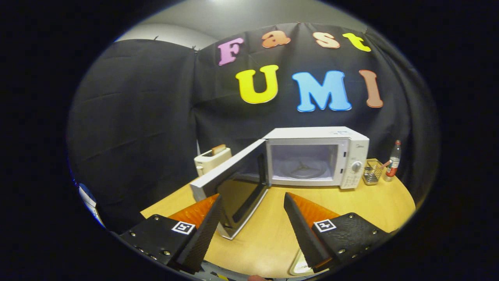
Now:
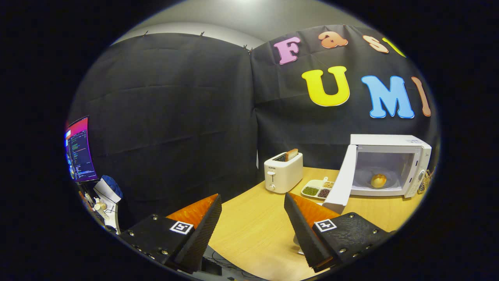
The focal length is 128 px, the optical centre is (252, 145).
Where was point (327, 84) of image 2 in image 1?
[258, 82]
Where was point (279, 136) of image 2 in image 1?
[215, 134]
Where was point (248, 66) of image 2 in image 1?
[192, 68]
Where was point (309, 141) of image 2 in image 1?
[241, 136]
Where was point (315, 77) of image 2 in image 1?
[247, 76]
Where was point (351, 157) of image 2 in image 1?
[251, 150]
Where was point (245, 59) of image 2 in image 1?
[189, 60]
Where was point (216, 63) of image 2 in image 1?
[161, 68]
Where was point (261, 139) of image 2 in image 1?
[200, 137]
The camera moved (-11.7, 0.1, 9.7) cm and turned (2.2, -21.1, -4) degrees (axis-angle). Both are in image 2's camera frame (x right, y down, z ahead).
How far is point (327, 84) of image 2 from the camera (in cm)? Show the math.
Same point in image 1: (258, 82)
Lens distortion: too large to triangulate
Depth by eye ~ 61.3 cm
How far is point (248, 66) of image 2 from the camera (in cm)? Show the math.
Same point in image 1: (192, 68)
Lens distortion: too large to triangulate
Depth by eye ~ 89.5 cm
